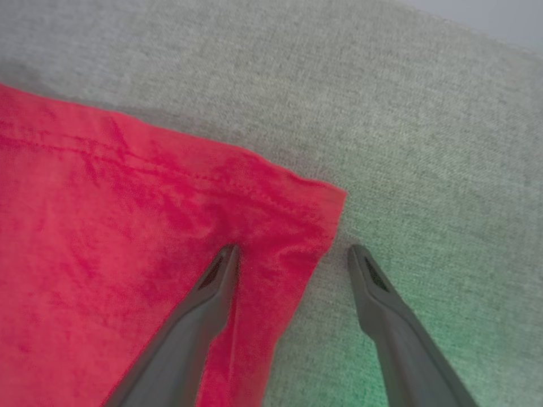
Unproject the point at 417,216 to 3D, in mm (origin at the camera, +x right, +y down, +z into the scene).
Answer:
(59, 6, 110)

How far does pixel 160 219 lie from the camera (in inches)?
4.49

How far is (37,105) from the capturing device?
121 millimetres

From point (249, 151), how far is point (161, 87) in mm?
47

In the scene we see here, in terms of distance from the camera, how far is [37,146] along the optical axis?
0.12 m

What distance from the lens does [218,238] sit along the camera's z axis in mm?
112

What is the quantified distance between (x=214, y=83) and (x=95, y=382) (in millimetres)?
126

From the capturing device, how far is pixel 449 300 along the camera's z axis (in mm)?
106

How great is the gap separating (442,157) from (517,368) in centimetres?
9.0

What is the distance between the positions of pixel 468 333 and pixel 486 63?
0.12m

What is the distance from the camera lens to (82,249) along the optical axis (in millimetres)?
113

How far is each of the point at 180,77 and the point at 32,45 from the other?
7.0 centimetres

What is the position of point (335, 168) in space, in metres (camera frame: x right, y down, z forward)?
(0.026, -0.014, 0.114)

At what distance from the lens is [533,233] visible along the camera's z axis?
10.8 cm

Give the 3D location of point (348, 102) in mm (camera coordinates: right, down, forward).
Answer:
(33, -43, 118)

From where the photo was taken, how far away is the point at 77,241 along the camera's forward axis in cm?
11.4

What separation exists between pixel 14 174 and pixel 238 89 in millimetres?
100

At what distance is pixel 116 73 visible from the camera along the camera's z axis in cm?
12.2
